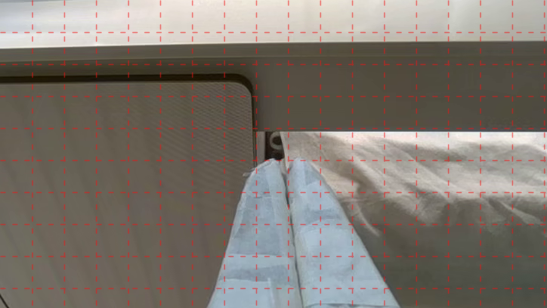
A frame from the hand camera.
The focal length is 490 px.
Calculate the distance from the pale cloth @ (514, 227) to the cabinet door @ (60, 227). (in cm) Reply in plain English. Roughly 67.2 cm in a straight line.
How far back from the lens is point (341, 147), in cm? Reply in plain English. 81.7 cm from the camera.
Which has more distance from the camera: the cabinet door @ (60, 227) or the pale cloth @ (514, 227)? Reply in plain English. The more distant is the pale cloth.
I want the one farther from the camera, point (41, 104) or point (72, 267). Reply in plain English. Point (72, 267).
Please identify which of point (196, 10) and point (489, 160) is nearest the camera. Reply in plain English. Point (196, 10) sits closer.
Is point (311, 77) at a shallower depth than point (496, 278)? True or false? True.
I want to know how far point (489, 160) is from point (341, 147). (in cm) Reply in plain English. About 23.7 cm.
